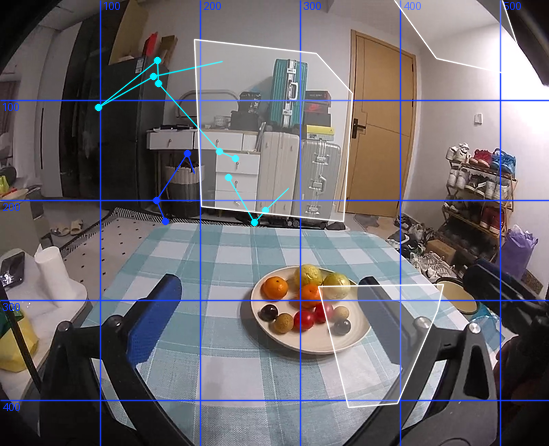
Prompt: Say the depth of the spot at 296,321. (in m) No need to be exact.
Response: About 0.3 m from the camera.

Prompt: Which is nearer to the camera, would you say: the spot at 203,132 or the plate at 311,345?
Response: Looks like the plate at 311,345.

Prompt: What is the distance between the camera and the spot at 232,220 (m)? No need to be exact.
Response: 2.1 m, roughly.

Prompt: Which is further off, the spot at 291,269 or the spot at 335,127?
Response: the spot at 335,127

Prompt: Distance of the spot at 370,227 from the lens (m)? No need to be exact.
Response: It's roughly 2.3 m from the lens.

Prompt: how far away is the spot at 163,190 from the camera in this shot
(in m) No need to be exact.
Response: Close to 2.1 m.

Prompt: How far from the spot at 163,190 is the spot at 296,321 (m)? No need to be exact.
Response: It's about 2.2 m.

